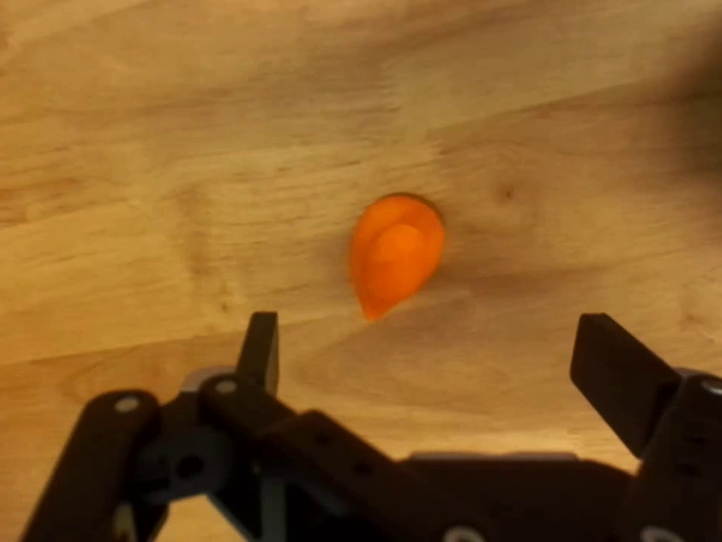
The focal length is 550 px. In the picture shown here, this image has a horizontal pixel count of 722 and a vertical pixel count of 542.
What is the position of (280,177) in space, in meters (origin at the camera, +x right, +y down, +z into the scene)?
(-0.035, -0.041, 0.237)

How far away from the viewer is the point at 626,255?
23.0cm

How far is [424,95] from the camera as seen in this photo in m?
0.216

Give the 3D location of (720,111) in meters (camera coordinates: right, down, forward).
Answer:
(0.126, -0.056, 0.205)

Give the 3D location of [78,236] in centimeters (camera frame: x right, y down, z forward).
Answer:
(-14.1, -1.7, 26.6)

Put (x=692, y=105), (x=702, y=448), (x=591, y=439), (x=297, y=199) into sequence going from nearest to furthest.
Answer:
(x=702, y=448), (x=692, y=105), (x=297, y=199), (x=591, y=439)

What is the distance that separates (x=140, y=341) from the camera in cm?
28.5

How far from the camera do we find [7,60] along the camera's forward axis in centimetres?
23.5

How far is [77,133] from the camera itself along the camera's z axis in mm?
244

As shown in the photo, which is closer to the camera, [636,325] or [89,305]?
[636,325]

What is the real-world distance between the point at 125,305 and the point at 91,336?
3.2 cm

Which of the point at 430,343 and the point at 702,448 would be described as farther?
the point at 430,343

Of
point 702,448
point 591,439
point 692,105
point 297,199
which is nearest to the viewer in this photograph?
point 702,448

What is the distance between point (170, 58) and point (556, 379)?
21.9 centimetres

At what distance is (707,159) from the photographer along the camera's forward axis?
0.212 m

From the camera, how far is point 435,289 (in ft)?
0.813

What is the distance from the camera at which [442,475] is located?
9.0 cm

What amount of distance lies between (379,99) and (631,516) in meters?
0.177

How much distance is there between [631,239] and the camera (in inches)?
8.93

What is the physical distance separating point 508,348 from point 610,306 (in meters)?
0.045

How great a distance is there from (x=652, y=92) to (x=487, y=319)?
107 mm

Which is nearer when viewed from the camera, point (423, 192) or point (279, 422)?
point (279, 422)

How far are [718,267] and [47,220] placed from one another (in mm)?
299
